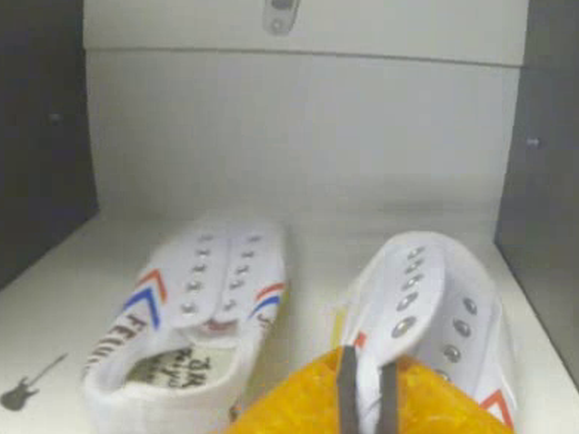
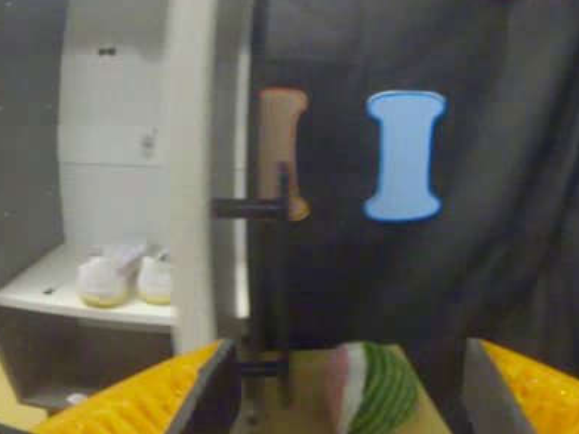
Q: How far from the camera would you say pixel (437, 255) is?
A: 99.8 centimeters
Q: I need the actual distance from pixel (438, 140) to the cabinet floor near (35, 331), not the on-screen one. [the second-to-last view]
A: 31.2 centimeters
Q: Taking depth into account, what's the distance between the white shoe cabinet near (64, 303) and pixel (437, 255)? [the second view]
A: 73.7 centimeters
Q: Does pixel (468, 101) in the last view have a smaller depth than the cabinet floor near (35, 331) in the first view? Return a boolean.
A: false
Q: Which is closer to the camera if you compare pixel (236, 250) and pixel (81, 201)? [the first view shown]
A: pixel (236, 250)
